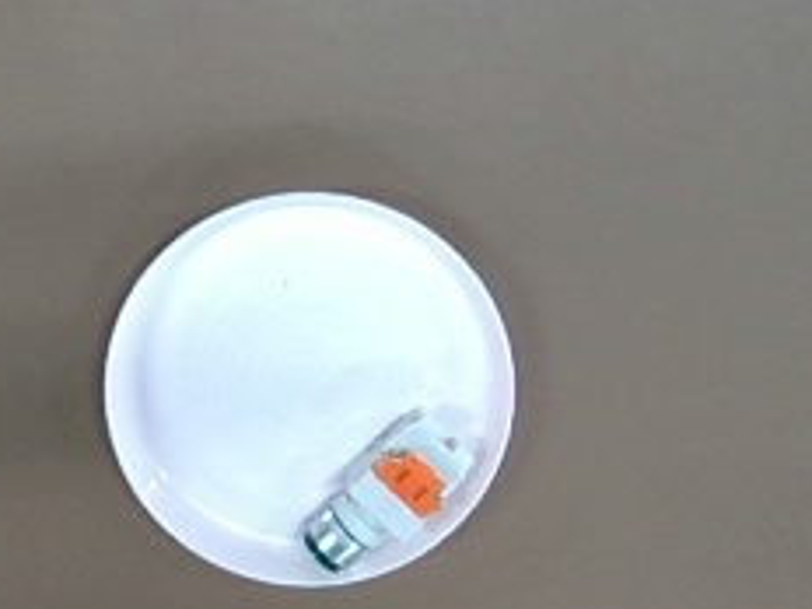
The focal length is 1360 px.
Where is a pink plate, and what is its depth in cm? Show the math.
Position in the image: (253, 351)
Edge pixels: (103, 392), (516, 392)
Span in pixels = 516 − 103 = 413 px
Actual span ≈ 18.7 cm
Distance = focal length × actual span / span in pixels = 1360 × 18.7 / 413 = 61.6 cm
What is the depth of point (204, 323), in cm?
61.9
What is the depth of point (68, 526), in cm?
64.3
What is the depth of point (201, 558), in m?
0.644
